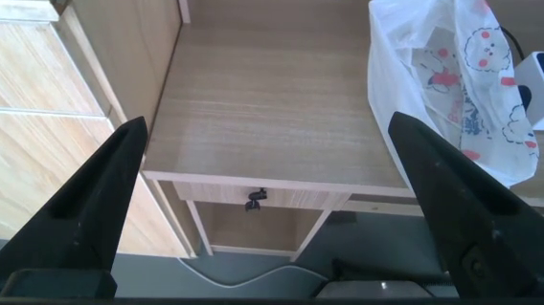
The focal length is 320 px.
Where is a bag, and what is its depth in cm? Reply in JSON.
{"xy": [441, 70], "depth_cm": 52.6}
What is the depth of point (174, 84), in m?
0.510
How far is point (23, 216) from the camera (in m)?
0.711
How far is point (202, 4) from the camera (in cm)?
62.2
